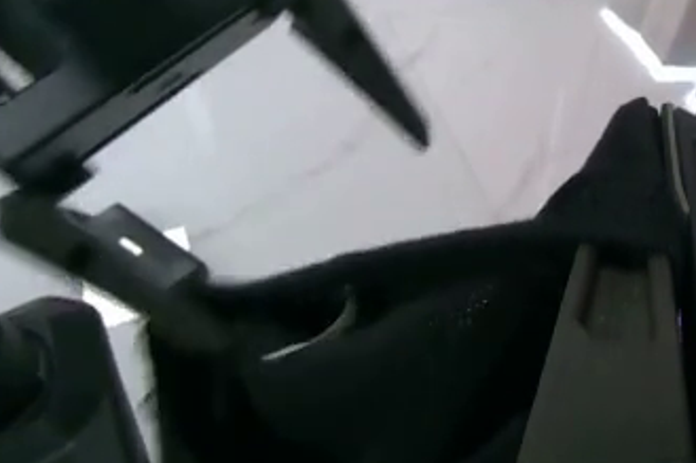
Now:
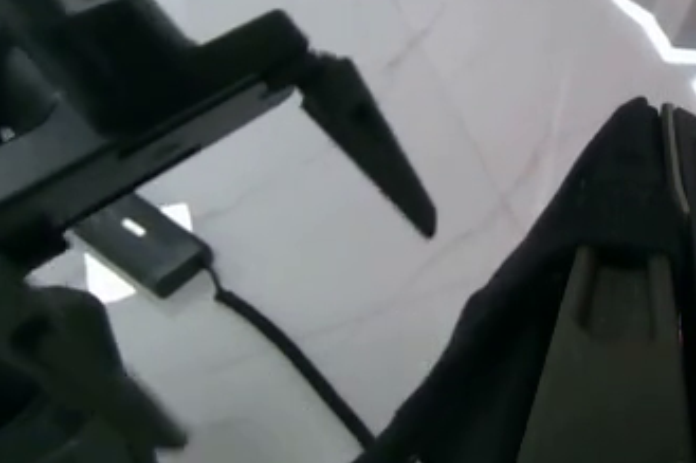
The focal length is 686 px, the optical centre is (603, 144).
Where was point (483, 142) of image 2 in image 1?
[477, 159]
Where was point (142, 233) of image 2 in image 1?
[139, 252]
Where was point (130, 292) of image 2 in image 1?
[126, 318]
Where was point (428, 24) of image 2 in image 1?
[423, 44]
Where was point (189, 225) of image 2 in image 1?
[186, 244]
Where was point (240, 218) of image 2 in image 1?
[237, 236]
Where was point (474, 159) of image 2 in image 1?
[469, 176]
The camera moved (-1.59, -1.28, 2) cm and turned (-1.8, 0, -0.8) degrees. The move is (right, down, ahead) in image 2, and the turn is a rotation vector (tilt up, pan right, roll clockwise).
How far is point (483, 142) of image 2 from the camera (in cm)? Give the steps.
In image 1: (477, 159)
Lens distortion: small
Corrected for the turn = (477, 159) rotated by (1.8, 0, 0.8) degrees = (477, 136)
Shift in x = 477 - 483 = -6 px, too small to triangulate
Depth ≈ 142.3 cm
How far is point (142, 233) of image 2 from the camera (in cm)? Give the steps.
In image 1: (139, 252)
Lens distortion: too large to triangulate
Depth ≈ 109.0 cm
